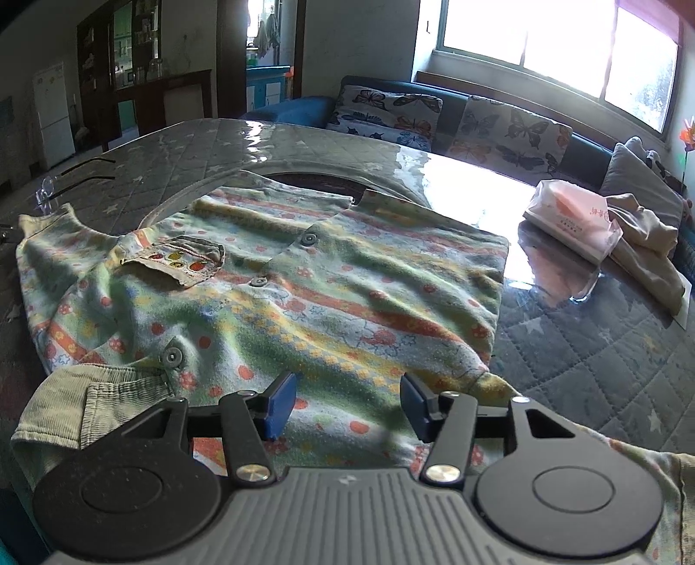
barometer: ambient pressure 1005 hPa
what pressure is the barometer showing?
1005 hPa

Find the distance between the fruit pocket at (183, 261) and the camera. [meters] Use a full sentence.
In this image, the depth of the fruit pocket at (183, 261) is roughly 0.250 m.

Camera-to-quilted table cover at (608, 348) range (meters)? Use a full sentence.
From the viewpoint of this photo, the quilted table cover at (608, 348) is 0.212 m away.

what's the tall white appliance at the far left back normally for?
keeping food cold

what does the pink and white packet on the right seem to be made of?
thin plastic

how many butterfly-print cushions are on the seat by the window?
There are two butterfly-print cushions.

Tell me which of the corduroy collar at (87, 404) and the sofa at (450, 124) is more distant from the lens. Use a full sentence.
Depth comparison of the corduroy collar at (87, 404) and the sofa at (450, 124): the farther is the sofa.

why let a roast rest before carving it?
so it keeps its juices

